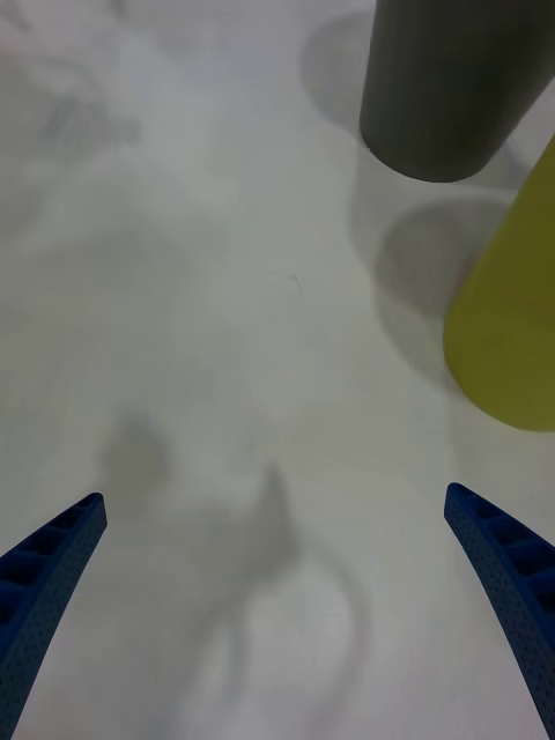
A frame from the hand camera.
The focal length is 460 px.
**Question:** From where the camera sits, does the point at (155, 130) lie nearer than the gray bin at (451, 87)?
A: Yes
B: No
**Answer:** B

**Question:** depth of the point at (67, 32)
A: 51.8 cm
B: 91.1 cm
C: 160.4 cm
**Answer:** A

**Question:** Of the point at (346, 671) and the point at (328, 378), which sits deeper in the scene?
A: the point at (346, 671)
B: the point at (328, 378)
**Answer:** B

